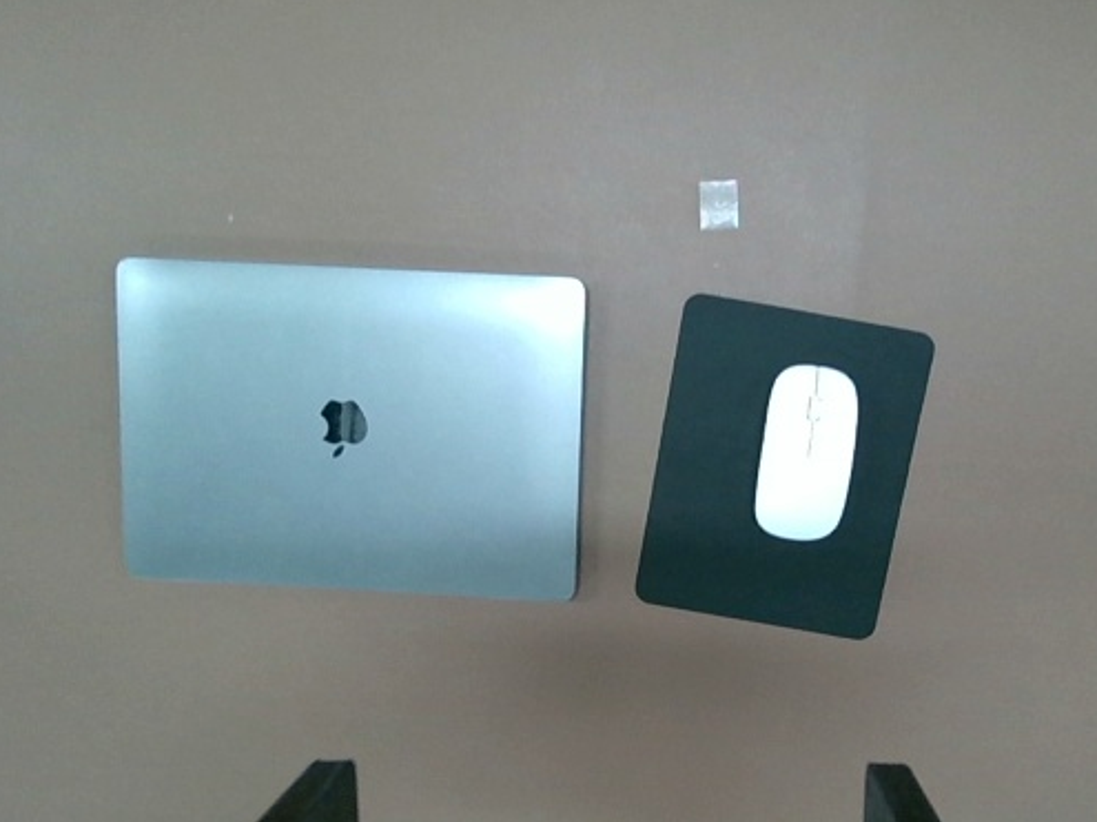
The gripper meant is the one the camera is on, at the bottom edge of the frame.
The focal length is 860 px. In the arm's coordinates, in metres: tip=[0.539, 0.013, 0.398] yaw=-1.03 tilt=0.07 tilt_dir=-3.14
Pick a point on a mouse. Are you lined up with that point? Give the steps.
Mouse: pixel (807, 453)
Where the gripper would land: (675, 461)
Error right in the picture ≈ 0.086 m
Error up in the picture ≈ 0.004 m
Picture right, in the arm's axes = (cos(yaw), sin(yaw)) = (cos(-1.03), sin(-1.03)) = (0.515, -0.857)
Picture up, in the arm's axes = (-sin(yaw), cos(yaw)) = (0.857, 0.515)
Move = error right × picture right + error up × picture up = 0.086 × (0.515, -0.857) + 0.004 × (0.857, 0.515) = (0.048, -0.072) m
Goal = tip + move = (0.539, 0.013) + (0.048, -0.072) = (0.587, -0.059) m
Distance to move = √(0.048² + (-0.072)²) = 0.087 m
Lined up (within 0.02 m)? 0.087 ≥ 0.02, so no
